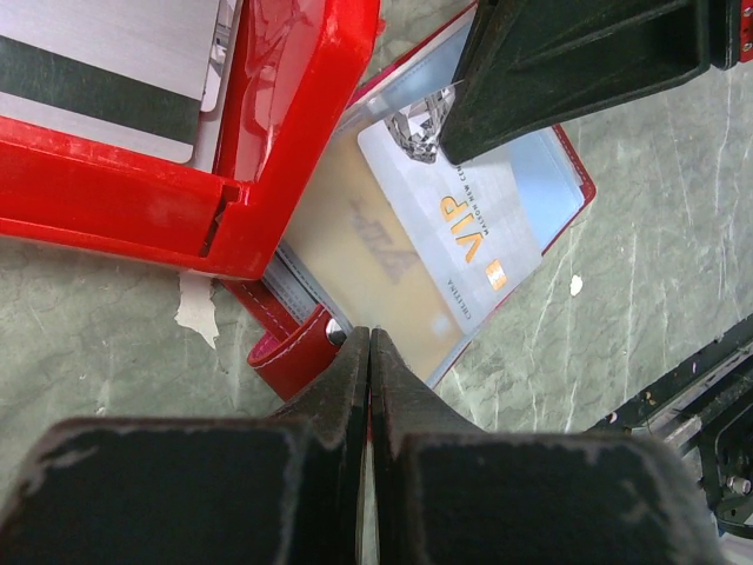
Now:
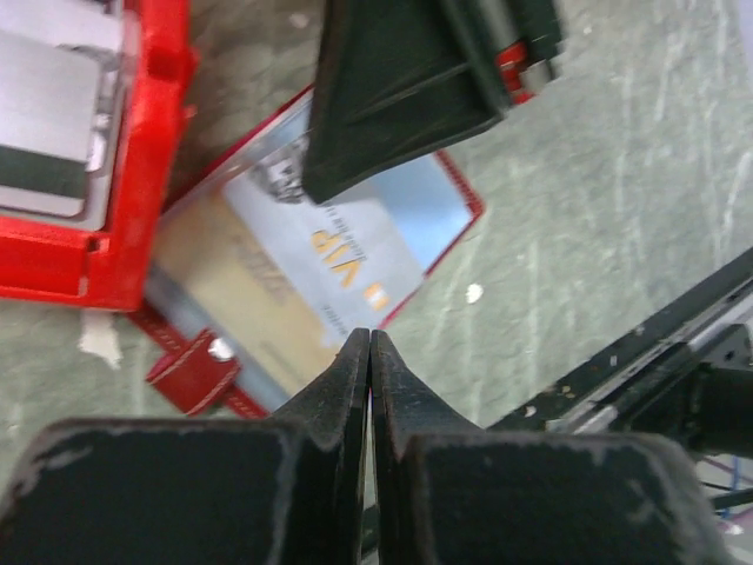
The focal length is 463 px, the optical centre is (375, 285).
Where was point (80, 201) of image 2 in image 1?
[190, 147]
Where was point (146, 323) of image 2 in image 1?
[250, 296]
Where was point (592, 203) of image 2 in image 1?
[691, 195]
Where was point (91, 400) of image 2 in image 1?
[184, 382]
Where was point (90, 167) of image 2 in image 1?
[202, 107]
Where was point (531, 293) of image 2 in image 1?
[629, 289]
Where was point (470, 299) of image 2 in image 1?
[571, 292]
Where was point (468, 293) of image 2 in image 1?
[571, 285]
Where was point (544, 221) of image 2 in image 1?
[645, 212]
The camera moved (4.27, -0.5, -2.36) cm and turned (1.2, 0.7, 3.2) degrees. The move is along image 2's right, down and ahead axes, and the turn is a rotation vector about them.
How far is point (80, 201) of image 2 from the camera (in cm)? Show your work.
In image 1: (190, 147)
Lens distortion: small
Corrected for the turn = (190, 147) rotated by (-1.2, -0.7, -3.2) degrees = (177, 167)
Disparity in x = 177 − 80 = 97 px
Pixels from centre = 177 − 375 = -198 px
Depth = (focal length × move right − pixels from centre × move ahead) ÷ disparity = (463 × 4.27 − (-198) × (-2.36)) ÷ 97 = (1977.01 − 467.28) ÷ 97 = 1509.73 ÷ 97 = 15.6 cm
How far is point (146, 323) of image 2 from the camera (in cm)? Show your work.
In image 1: (250, 296)
Lens distortion: small
Corrected for the turn = (250, 296) rotated by (-1.2, -0.7, -3.2) degrees = (245, 313)
Disparity in x = 245 − 146 = 99 px
Pixels from centre = 245 − 375 = -130 px
Depth = (focal length × move right − pixels from centre × move ahead) ÷ disparity = (463 × 4.27 − (-130) × (-2.36)) ÷ 99 = (1977.01 − 306.8) ÷ 99 = 1670.21 ÷ 99 = 16.9 cm
